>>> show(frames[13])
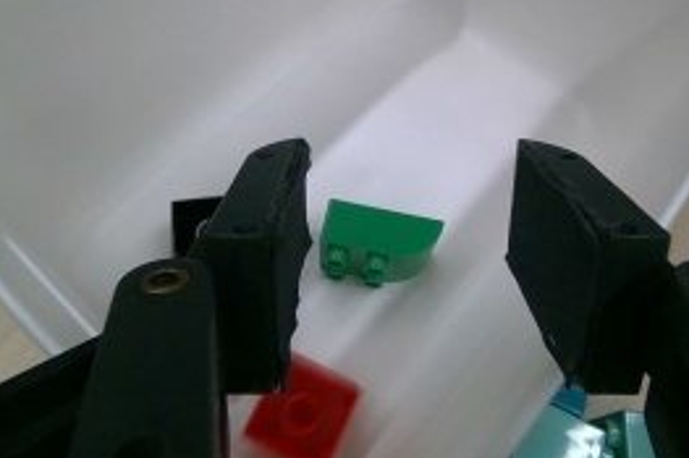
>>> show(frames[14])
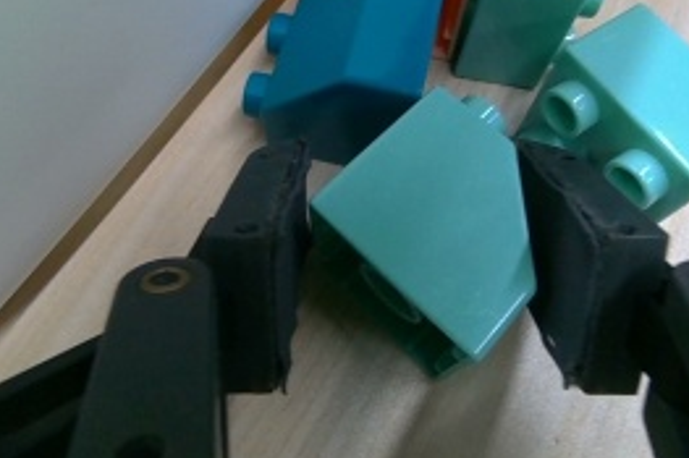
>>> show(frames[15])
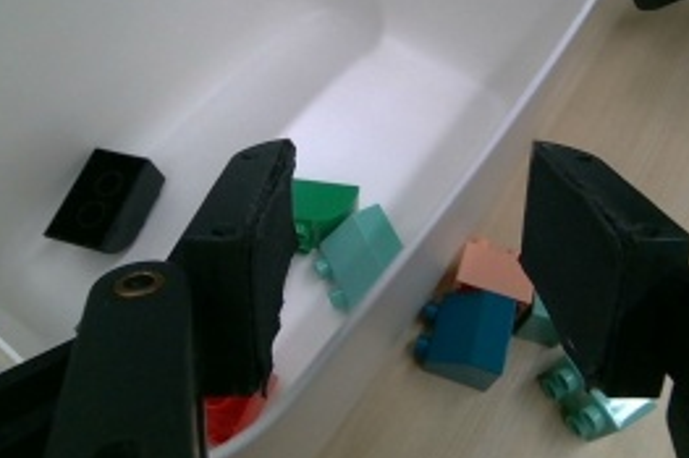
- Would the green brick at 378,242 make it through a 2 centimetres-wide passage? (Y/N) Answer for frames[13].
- N
